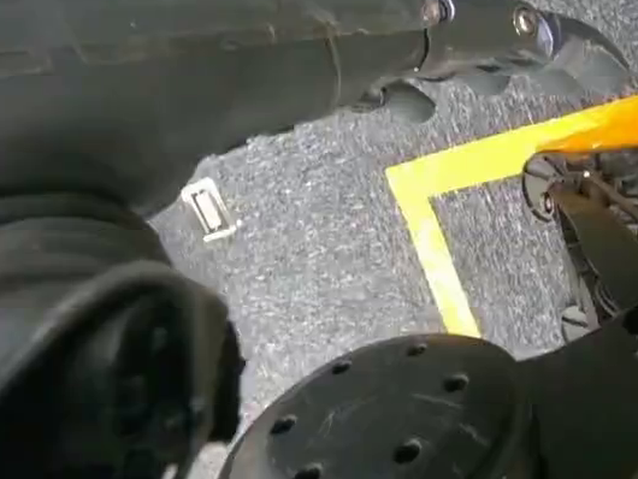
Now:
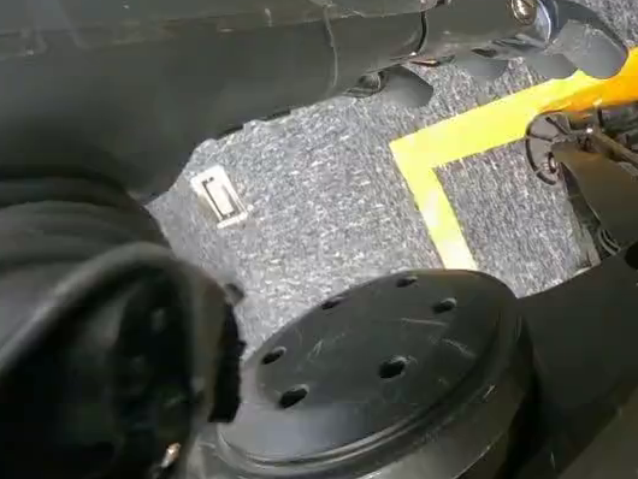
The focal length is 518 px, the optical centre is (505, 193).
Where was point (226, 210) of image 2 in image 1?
[214, 223]
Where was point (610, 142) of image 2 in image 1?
[606, 187]
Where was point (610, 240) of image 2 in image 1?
[608, 298]
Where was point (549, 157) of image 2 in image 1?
[545, 197]
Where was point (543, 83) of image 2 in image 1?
[542, 122]
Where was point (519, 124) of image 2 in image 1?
[516, 160]
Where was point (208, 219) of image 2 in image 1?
[195, 231]
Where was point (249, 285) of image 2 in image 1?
[233, 300]
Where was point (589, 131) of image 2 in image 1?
[586, 175]
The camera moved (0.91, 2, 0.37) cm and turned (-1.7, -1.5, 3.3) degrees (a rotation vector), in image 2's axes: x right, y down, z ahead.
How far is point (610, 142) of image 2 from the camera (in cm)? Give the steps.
Match in image 1: (606, 187)
Lens distortion: small
Without the rotation = (606, 187) rotated by (1.7, 1.5, -3.3) degrees = (619, 165)
Parallax in y = 165 − 142 = 23 px
Pixels from centre = 165 − 193 = -28 px
Depth = (focal length × move down − pixels from centre × move ahead) ÷ parallax = (518 × 2 − (-28) × 0.37) ÷ 23 = (1036 − (-10.36)) ÷ 23 = 1046.36 ÷ 23 = 45.5 cm
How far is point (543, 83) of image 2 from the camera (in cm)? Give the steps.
Match in image 1: (542, 122)
Lens distortion: small
Without the rotation = (542, 122) rotated by (1.7, 1.5, -3.3) degrees = (551, 104)
Parallax in y = 104 − 83 = 21 px
Pixels from centre = 104 − 193 = -89 px
Depth = (focal length × move down − pixels from centre × move ahead) ÷ parallax = (518 × 2 − (-89) × 0.37) ÷ 21 = (1036 − (-32.93)) ÷ 21 = 1068.93 ÷ 21 = 50.9 cm
